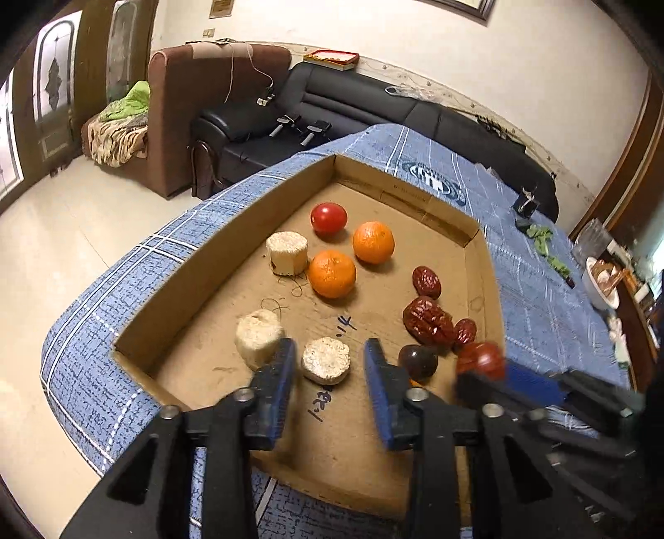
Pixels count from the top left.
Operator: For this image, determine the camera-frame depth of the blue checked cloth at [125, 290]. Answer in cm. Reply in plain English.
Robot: The range from the camera to the blue checked cloth at [125, 290] is 13.5 cm.
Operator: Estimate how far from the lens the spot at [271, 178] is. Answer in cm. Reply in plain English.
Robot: As far as I can tell, the spot at [271, 178] is 26.5 cm from the camera.
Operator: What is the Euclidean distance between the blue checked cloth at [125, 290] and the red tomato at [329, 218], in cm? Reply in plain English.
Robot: The distance from the blue checked cloth at [125, 290] to the red tomato at [329, 218] is 17.0 cm.
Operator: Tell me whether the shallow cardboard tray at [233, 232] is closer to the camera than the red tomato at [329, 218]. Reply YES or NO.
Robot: YES
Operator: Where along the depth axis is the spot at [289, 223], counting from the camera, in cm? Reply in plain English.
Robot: The z-distance from the camera to the spot at [289, 223] is 22.7 cm.
